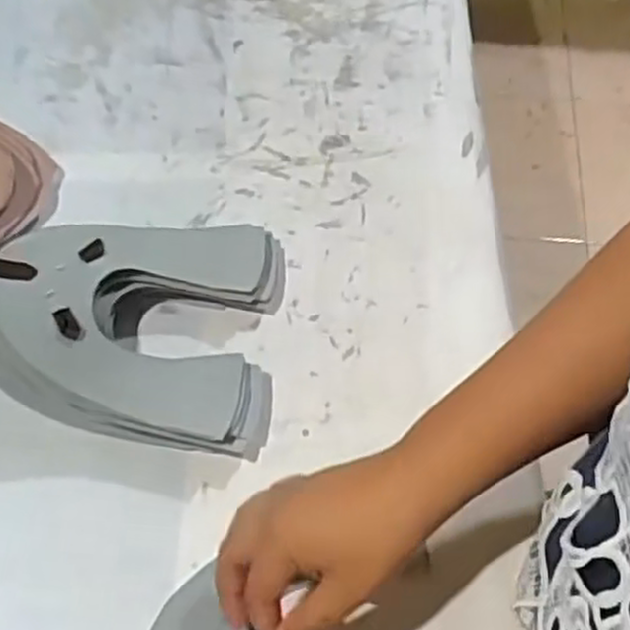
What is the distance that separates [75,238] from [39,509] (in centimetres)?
17.1

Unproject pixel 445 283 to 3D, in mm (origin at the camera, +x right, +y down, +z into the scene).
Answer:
(93, -23, 542)

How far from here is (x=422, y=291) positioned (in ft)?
1.771

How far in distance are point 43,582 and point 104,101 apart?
1.303 feet

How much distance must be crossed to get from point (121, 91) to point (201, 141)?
9.6 cm

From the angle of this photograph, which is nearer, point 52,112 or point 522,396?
point 522,396

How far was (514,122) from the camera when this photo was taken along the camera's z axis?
163.2 centimetres

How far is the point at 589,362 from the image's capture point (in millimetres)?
352

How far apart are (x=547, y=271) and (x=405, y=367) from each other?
3.758 ft

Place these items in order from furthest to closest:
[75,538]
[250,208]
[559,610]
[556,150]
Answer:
[556,150], [250,208], [75,538], [559,610]

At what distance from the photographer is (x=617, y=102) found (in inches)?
67.13

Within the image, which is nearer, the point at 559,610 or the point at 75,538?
the point at 559,610

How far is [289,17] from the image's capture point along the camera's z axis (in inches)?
27.78

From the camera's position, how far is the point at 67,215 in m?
0.591

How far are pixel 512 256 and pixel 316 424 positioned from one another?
115.3cm

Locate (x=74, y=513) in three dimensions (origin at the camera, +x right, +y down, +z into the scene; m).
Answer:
(-0.143, 0.119, 0.465)

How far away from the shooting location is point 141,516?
1.525 feet

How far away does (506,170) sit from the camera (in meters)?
1.573

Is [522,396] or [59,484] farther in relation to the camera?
[59,484]

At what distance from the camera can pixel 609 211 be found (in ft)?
5.037

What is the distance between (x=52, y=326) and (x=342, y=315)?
188 mm

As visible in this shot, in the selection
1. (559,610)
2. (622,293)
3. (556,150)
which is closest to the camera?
(559,610)

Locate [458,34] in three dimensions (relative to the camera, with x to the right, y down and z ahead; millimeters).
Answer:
(129, -253, 683)
